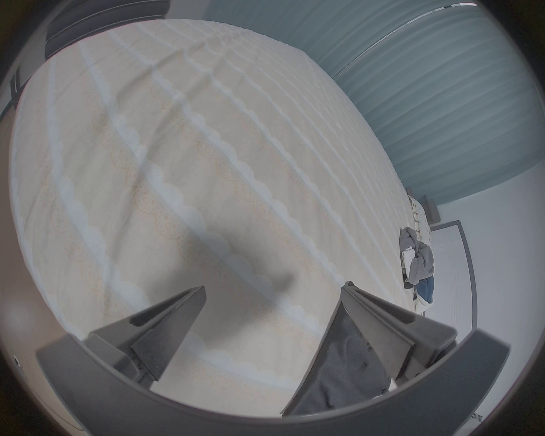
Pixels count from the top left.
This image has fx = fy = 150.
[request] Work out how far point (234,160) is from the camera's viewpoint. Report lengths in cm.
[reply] 15.1 centimetres.
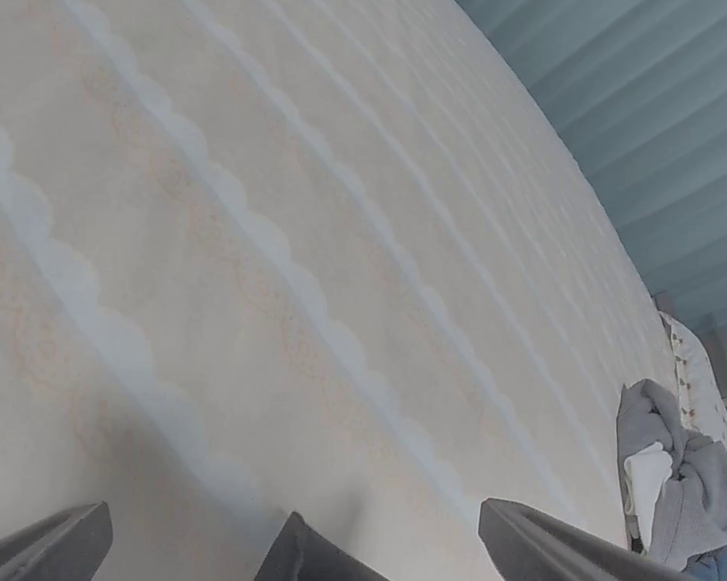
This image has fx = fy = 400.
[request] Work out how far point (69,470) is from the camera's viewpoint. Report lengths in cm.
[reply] 8.3 centimetres.
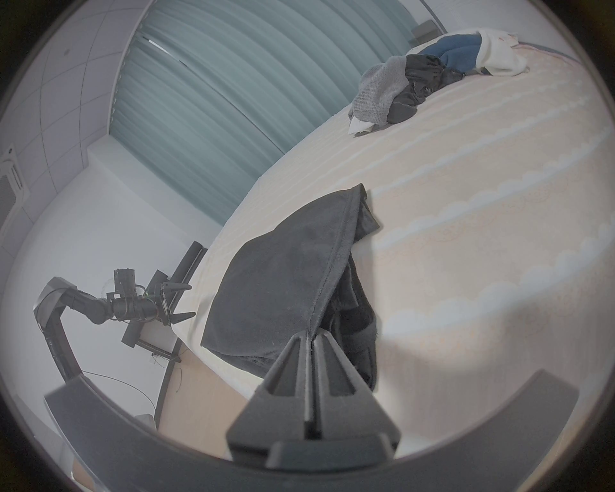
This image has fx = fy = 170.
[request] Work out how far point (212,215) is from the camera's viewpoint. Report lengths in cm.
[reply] 232.4 centimetres.
